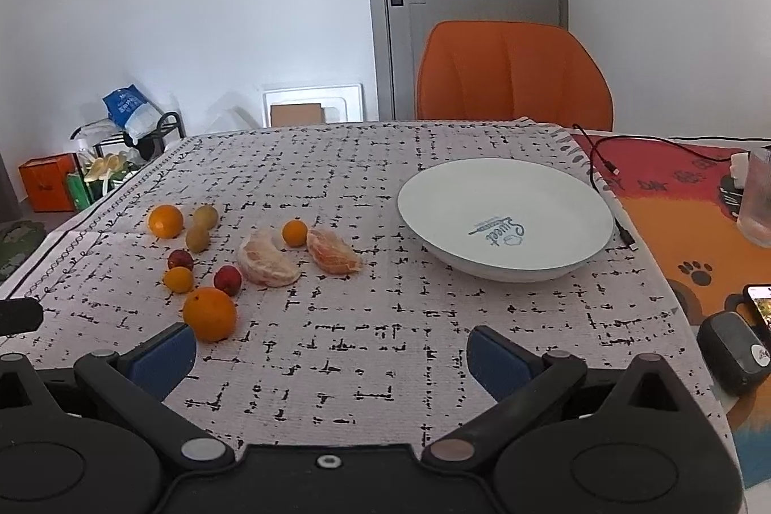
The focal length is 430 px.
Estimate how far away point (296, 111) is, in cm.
190.7
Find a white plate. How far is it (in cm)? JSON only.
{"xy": [498, 218], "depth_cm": 40.1}
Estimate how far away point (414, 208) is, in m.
0.39
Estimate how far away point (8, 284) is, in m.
0.39
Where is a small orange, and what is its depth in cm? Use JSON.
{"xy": [211, 313], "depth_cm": 29.3}
